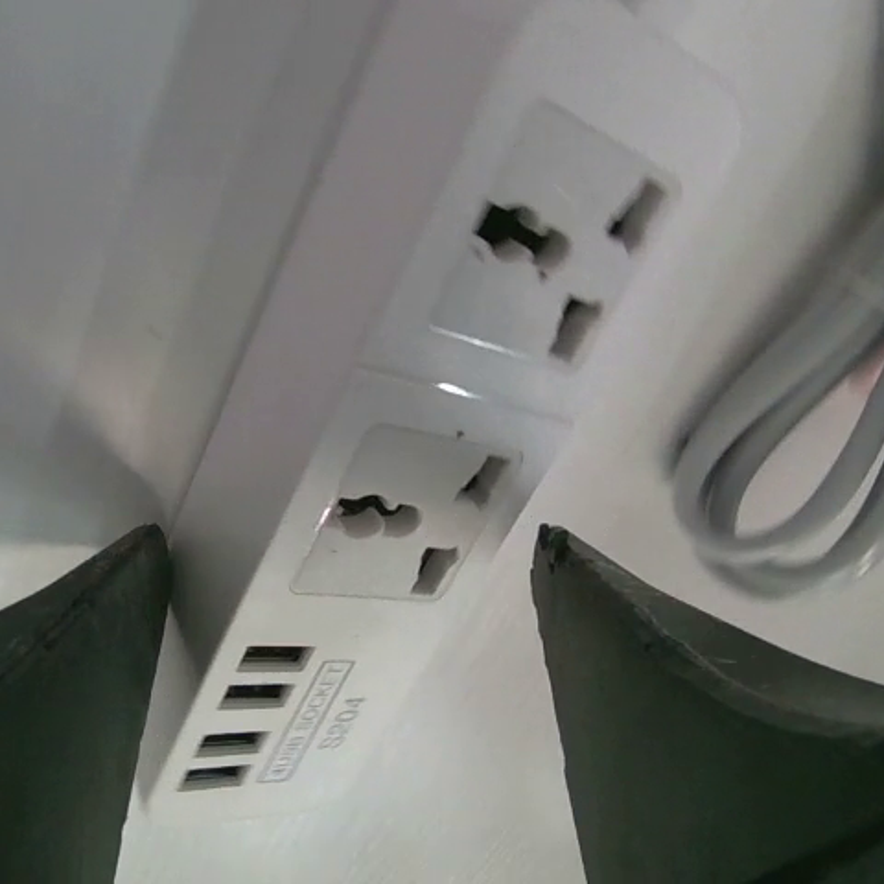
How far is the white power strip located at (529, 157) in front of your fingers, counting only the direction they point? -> about 20 millimetres
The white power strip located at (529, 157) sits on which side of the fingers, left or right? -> right
